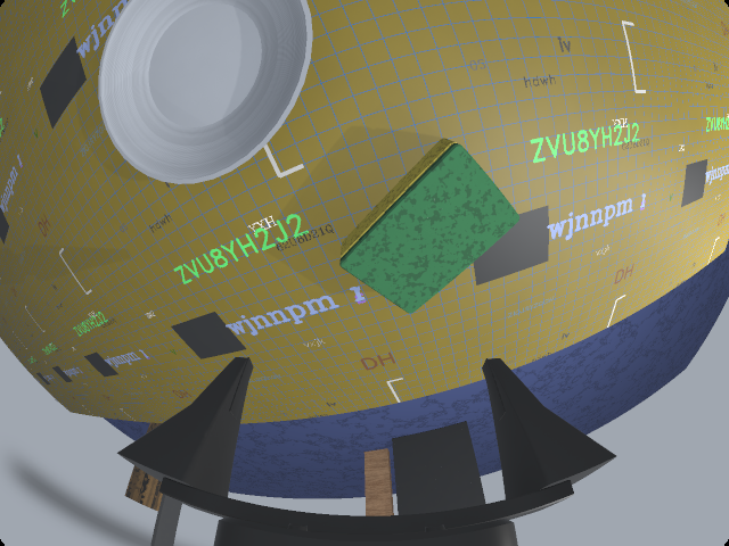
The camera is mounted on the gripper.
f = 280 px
[INFO] the plate at <201, 82> depth estimate: 5.0 inches.
[INFO] measured depth of the spot at <526, 66>: 5.0 inches.
[INFO] estimated depth of the sponge at <428, 228>: 6.4 inches.
